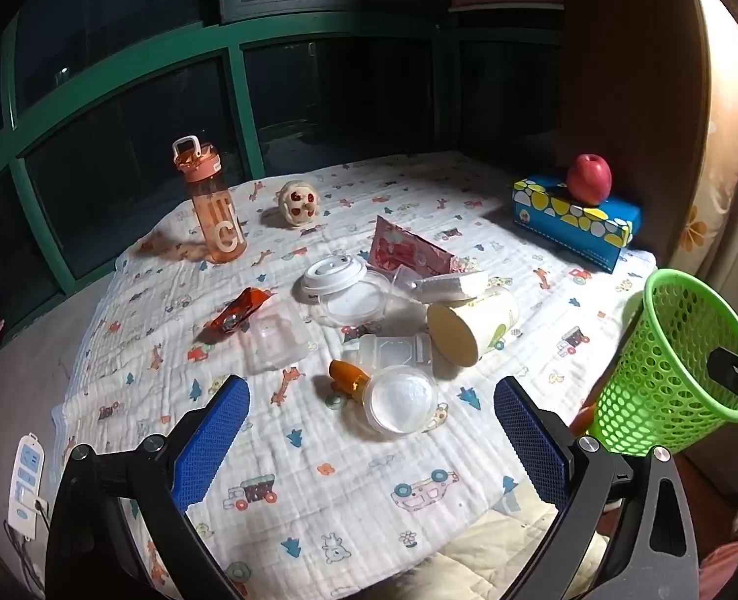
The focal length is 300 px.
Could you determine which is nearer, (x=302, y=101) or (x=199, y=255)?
(x=199, y=255)

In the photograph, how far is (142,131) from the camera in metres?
0.465

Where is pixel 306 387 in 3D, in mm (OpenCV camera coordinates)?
(-66, 91, 305)

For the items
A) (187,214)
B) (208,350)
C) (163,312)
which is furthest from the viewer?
(187,214)

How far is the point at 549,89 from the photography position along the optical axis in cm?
52.3

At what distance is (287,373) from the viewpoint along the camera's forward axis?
32.0 centimetres

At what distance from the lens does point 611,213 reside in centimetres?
35.6

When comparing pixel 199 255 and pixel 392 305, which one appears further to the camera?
pixel 199 255

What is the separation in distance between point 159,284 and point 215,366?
28.4 centimetres

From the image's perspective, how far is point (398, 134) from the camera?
81.6 cm

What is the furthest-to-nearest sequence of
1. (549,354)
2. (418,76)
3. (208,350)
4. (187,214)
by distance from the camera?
(418,76) > (187,214) > (208,350) > (549,354)

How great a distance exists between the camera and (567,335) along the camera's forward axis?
1.008ft

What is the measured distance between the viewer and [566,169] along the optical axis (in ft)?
1.644

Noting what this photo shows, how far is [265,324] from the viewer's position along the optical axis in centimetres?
38.1

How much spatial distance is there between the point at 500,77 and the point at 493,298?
0.748 m

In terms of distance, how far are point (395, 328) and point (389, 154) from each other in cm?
67.7

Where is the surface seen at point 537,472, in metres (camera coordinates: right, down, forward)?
(0.050, 0.052, 0.070)

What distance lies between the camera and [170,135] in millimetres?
512

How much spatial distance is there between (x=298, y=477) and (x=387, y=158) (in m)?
0.833

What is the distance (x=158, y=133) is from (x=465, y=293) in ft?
2.351

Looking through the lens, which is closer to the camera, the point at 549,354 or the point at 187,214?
the point at 549,354

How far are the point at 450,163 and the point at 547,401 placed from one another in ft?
2.449

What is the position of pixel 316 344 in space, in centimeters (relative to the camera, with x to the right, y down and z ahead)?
(-6.2, 5.2, 35.0)
